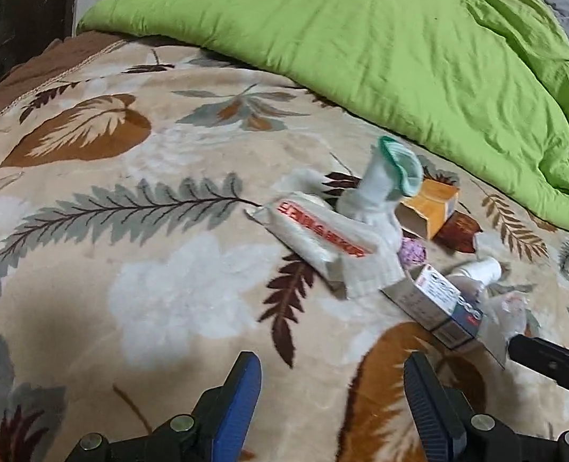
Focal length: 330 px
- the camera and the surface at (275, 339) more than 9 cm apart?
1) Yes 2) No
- 1) Yes
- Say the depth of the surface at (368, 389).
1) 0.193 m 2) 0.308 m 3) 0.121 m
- 1) 0.193 m
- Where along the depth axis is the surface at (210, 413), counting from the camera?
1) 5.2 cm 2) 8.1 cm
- 2) 8.1 cm
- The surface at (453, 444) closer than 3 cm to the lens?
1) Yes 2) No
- 2) No
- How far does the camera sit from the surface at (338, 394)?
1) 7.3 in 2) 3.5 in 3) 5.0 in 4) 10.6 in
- 1) 7.3 in
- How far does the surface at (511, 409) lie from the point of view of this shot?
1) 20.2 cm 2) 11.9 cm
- 1) 20.2 cm
